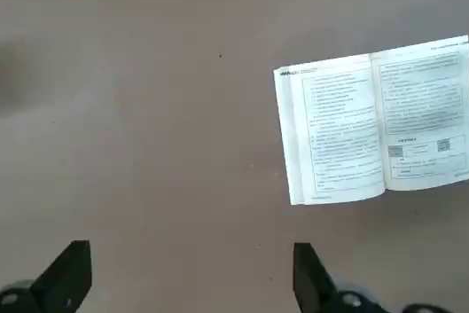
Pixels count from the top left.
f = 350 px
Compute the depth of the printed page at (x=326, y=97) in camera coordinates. It's roughly 55.1 centimeters from the lens.
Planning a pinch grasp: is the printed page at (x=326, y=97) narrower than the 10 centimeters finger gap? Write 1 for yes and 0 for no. 0
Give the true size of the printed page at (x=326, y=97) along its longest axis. I make the printed page at (x=326, y=97) about 23.7 centimeters.
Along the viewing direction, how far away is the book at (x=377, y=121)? I'd estimate 57.7 centimeters.
